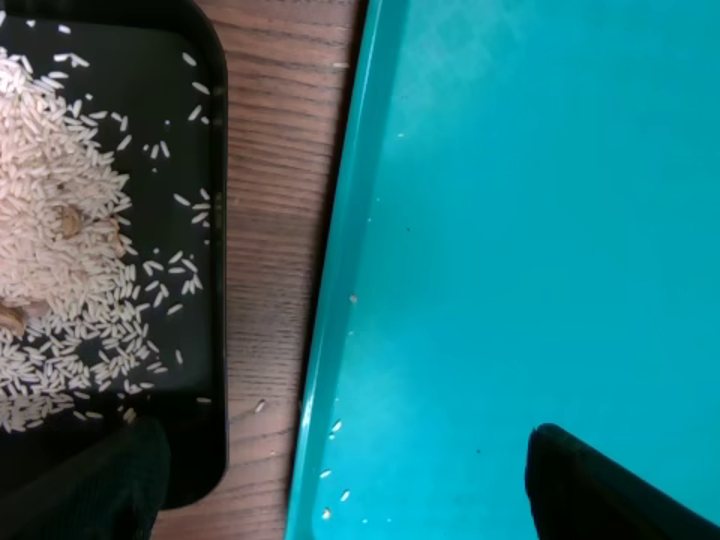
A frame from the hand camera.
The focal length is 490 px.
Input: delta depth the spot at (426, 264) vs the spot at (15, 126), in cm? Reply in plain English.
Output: 5.1 cm farther.
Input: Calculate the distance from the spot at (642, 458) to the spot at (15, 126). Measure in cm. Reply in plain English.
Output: approx 33.7 cm
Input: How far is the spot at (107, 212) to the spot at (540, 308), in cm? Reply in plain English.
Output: Estimated: 19.2 cm.
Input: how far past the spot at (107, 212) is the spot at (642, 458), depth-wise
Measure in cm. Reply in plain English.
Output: The spot at (642, 458) is farther by 9.2 cm.
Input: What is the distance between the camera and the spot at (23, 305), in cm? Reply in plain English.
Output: About 18.7 cm from the camera.
